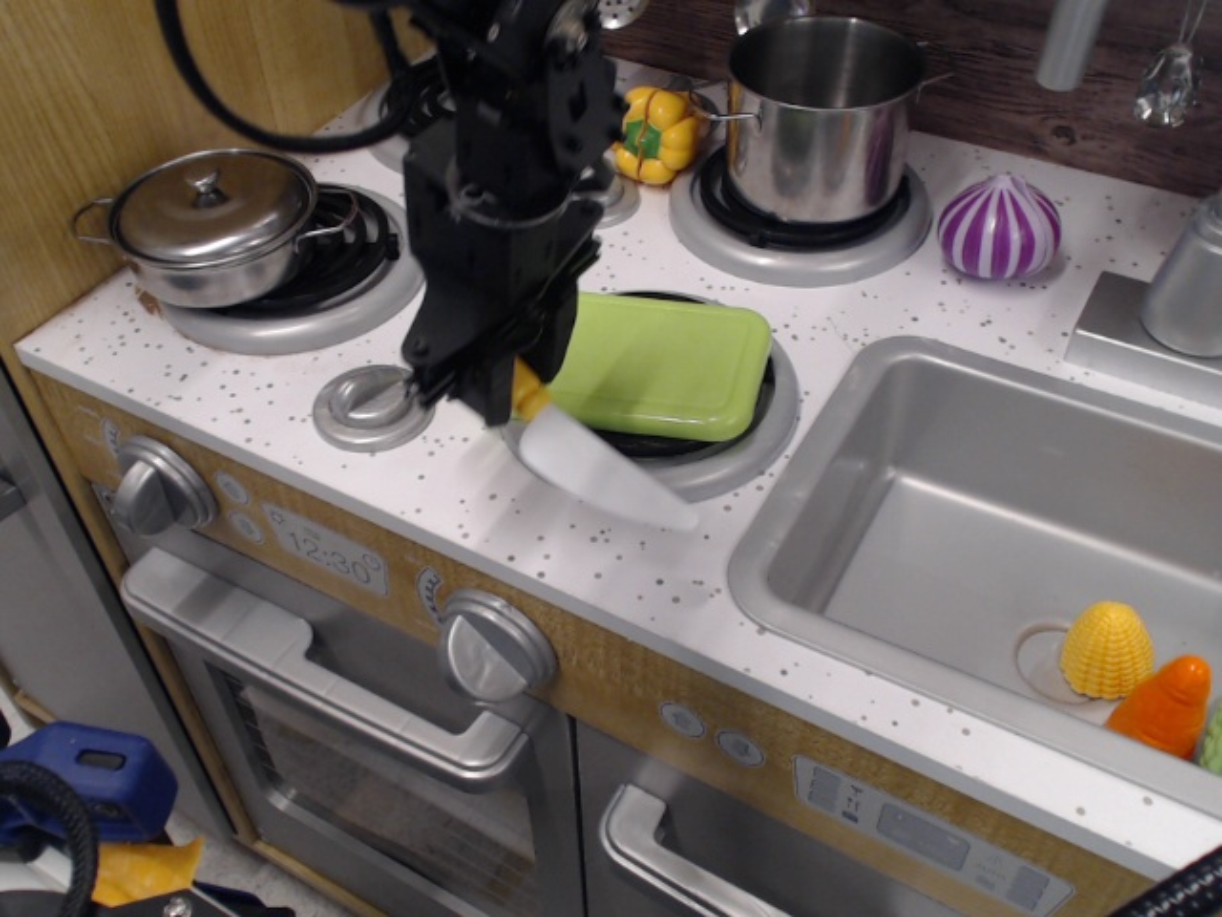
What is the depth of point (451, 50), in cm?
34.1
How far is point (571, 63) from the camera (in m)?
0.319
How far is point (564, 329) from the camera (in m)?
0.444
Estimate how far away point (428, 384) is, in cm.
40.2
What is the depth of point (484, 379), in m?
0.412
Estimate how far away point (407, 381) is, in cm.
40.2
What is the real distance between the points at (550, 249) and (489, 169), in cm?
4.9
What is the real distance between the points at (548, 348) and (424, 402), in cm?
7.0
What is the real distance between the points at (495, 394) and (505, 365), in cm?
1.3
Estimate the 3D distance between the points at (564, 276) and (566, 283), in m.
0.003
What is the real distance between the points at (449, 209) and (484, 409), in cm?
8.2
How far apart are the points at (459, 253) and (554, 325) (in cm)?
5.9
